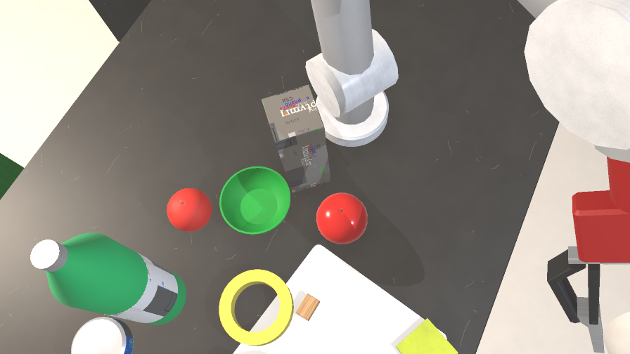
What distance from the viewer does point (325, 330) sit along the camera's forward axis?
2.407 ft

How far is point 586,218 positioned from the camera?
14.33 inches

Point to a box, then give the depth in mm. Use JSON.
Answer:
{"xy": [299, 137], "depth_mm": 646}

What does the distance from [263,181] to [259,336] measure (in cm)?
25.5

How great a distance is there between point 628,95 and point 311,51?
2.352ft

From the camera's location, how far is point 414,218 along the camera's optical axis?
79.0cm

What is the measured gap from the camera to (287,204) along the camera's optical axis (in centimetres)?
78.5

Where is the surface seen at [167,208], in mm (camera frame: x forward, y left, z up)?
(772, 238, -52)

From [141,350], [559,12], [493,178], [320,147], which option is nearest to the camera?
[559,12]

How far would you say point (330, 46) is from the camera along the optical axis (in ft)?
2.149

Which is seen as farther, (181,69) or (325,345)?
(181,69)

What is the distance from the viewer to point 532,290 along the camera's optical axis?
5.118 ft

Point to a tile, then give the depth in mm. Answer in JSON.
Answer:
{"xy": [425, 341], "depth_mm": 708}

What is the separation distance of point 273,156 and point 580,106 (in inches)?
23.57

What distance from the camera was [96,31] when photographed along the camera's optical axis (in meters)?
2.105

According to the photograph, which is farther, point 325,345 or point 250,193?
point 250,193

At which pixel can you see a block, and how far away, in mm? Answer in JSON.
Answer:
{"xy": [308, 307], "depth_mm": 735}

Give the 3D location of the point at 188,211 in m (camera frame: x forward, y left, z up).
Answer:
(0.756, 0.201, -0.055)

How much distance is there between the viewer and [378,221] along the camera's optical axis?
793 millimetres

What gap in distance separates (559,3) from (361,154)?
0.572 meters
